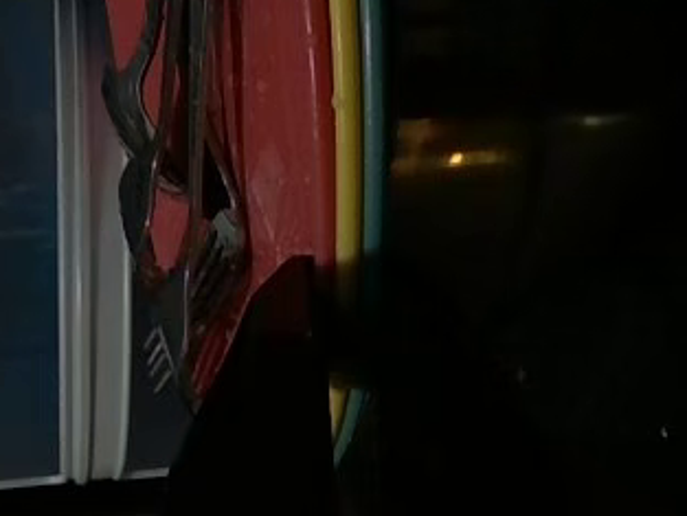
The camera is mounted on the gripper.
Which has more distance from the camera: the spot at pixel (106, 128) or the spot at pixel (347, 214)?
The spot at pixel (106, 128).
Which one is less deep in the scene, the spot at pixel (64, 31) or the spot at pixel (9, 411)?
The spot at pixel (64, 31).
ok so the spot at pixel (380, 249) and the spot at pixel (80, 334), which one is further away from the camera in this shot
The spot at pixel (80, 334).
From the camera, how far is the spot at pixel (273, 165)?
Roughly 125 mm.
